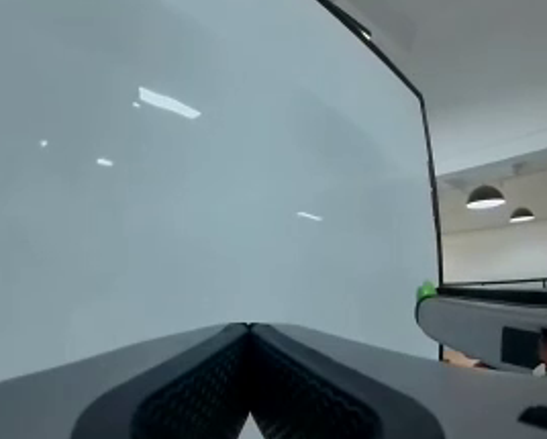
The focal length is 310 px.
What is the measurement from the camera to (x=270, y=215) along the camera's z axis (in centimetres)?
26.6

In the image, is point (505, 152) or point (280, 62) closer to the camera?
point (280, 62)

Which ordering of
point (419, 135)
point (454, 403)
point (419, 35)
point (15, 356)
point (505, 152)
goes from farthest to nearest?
point (419, 35) → point (505, 152) → point (419, 135) → point (15, 356) → point (454, 403)

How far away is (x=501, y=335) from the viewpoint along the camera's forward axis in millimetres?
137

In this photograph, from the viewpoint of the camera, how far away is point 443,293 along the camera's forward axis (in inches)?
6.90

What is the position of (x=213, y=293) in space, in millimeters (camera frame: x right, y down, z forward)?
(-43, 54, 221)

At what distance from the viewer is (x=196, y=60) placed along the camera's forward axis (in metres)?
0.222

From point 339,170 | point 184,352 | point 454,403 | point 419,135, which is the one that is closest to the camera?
point 454,403

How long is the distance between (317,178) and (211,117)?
0.134 m

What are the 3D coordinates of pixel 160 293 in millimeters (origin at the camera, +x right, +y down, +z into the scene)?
(-73, 49, 193)

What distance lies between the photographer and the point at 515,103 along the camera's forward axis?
1.985m

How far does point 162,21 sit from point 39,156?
0.140 m

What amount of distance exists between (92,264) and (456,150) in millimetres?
2854

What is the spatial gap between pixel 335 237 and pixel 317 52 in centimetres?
22.5

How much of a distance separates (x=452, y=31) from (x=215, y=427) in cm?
328.5

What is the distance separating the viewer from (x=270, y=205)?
0.267 meters

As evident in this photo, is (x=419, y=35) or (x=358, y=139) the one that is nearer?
(x=358, y=139)

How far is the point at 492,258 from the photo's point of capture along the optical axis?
5108 millimetres

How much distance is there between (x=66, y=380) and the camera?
6.4 centimetres

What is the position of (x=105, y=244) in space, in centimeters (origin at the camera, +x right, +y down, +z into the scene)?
(-10.0, 1.7, 17.0)

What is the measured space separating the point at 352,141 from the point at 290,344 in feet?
1.063

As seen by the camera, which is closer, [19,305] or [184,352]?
[184,352]

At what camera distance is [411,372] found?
0.075m
